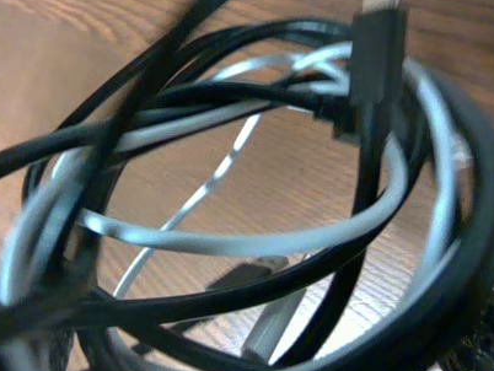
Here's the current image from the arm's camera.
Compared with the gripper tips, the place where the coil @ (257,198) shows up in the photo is higher.
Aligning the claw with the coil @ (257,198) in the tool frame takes 10mm right and 50mm down.
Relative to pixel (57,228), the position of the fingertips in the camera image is lower.
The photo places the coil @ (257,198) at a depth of 254mm.
